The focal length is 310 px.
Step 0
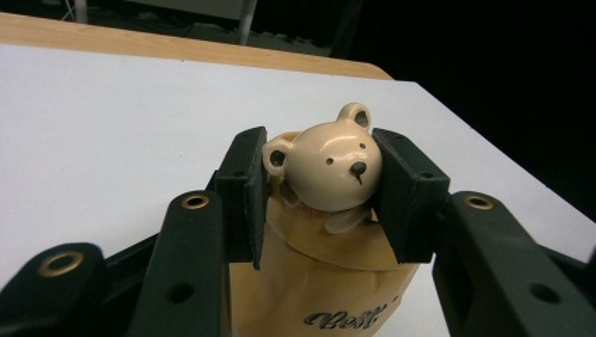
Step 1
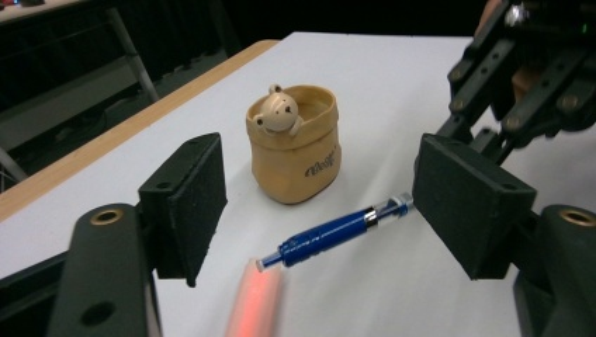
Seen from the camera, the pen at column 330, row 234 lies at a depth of 15 centimeters.
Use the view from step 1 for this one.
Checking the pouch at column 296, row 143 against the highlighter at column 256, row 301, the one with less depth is the highlighter.
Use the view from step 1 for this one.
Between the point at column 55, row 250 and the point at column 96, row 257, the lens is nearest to the point at column 96, row 257.
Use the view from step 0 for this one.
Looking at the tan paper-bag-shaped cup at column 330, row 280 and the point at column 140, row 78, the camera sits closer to the tan paper-bag-shaped cup at column 330, row 280.
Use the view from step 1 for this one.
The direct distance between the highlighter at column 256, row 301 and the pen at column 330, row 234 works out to 9 centimeters.
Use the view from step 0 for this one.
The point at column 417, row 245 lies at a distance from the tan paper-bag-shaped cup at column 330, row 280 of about 3 centimeters.
